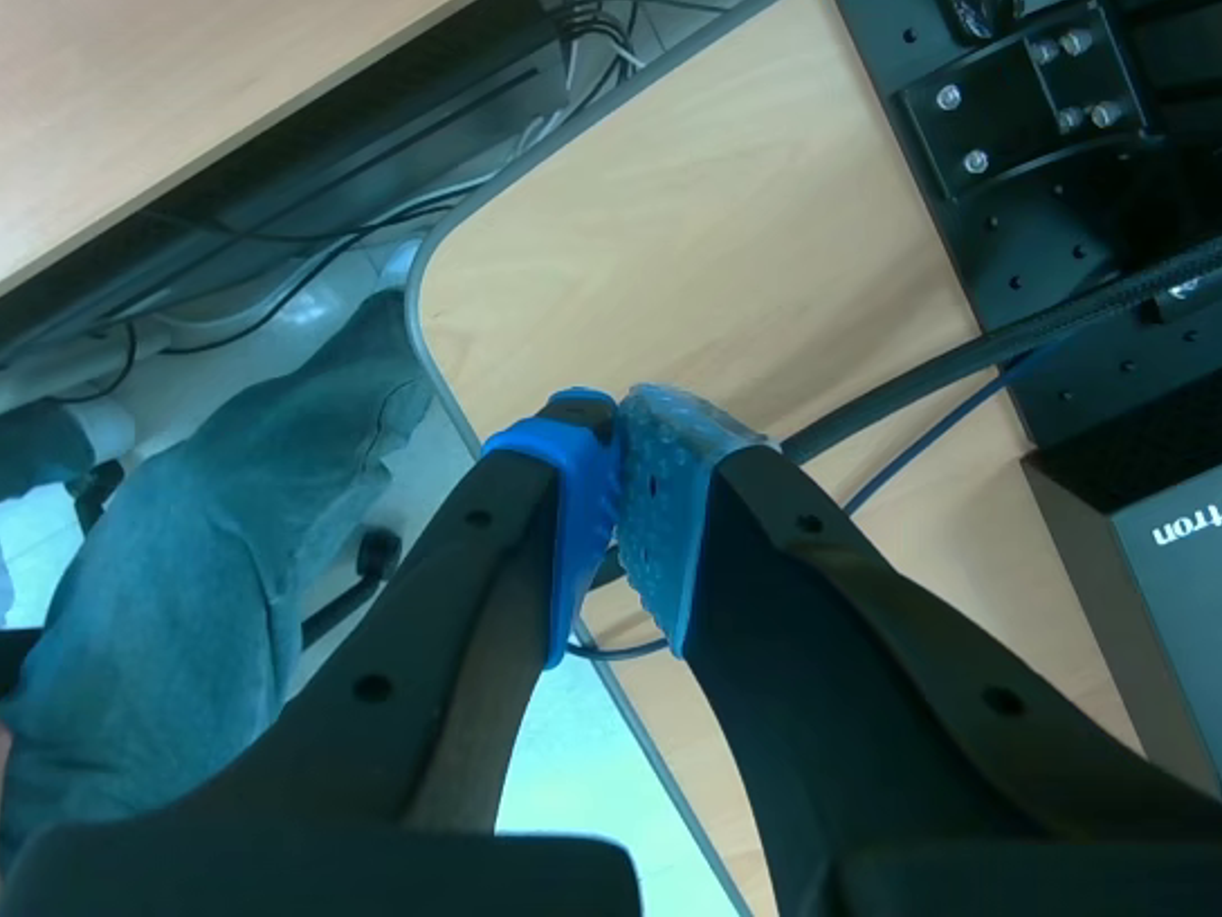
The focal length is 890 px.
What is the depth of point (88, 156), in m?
0.433
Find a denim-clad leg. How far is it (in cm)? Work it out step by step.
Position in the image: (158, 670)
Opposite edges: (97, 524), (299, 627)
Apparent size = sqrt((299 - 97)^2 + (627 - 524)^2) = 227 px
Actual size ≈ 19.2 cm
Distance = focal length * actual size / apparent size = 890 * 19.2 / 227 = 75.3 cm
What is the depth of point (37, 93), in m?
0.427
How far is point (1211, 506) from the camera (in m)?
0.349
